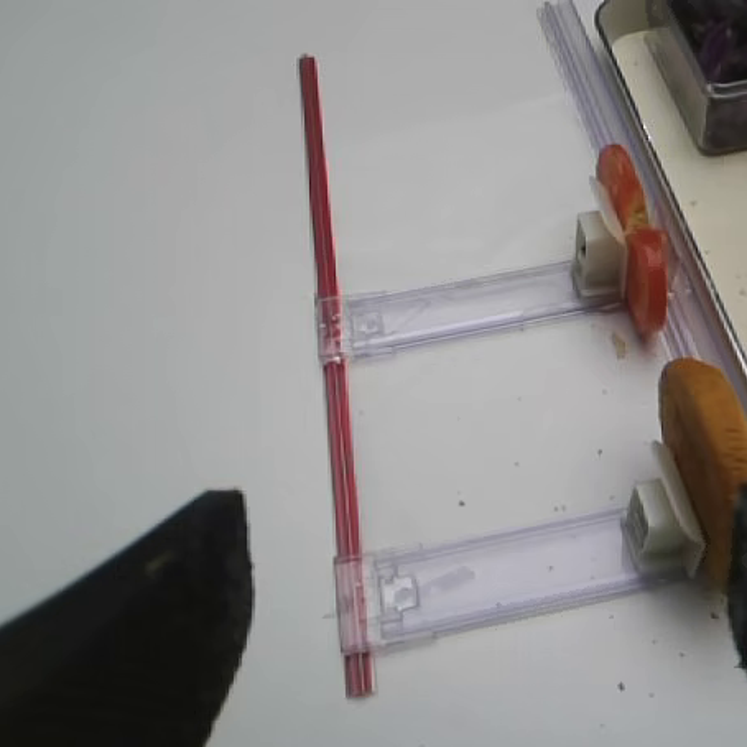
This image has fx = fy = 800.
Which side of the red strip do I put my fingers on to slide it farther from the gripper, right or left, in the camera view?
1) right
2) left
1
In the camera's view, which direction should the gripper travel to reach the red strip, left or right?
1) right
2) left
2
